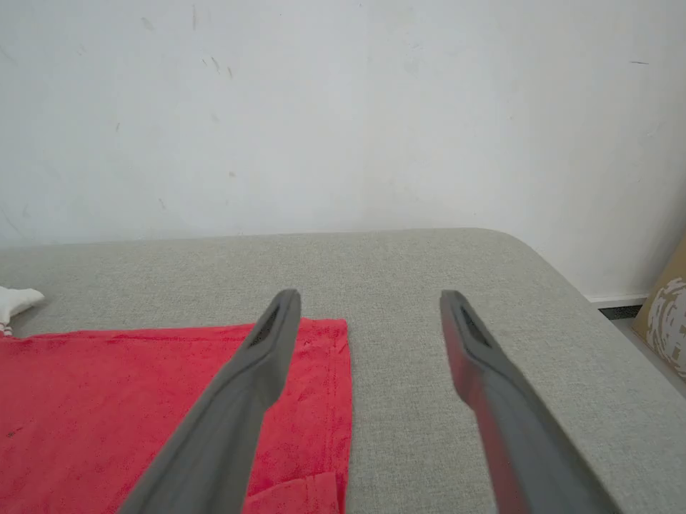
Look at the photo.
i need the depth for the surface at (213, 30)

~505 mm

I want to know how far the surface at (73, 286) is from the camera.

~371 mm

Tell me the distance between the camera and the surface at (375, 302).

~343 mm

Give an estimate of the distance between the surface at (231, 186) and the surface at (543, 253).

~608 mm

